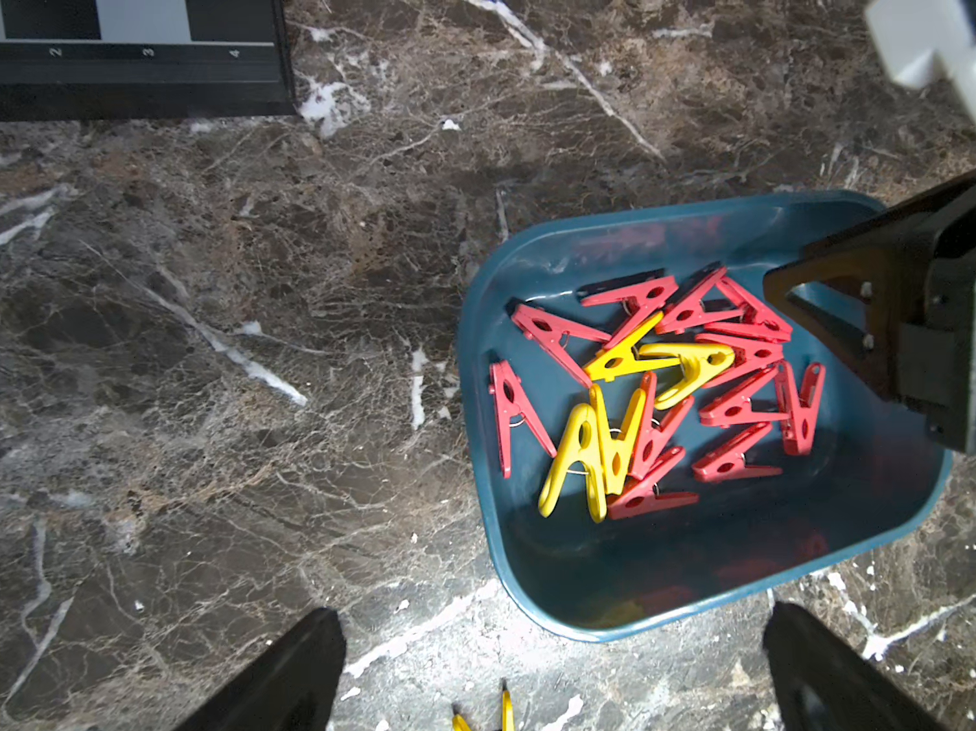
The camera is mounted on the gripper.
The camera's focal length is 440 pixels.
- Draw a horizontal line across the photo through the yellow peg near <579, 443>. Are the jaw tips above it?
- No.
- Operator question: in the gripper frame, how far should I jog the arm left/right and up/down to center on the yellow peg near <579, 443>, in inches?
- Right by 0.7 in, down by 2.0 in.
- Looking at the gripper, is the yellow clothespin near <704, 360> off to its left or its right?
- Right.
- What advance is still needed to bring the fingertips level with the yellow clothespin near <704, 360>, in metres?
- 0.166 m.
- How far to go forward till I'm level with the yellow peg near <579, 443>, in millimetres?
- 135 mm.
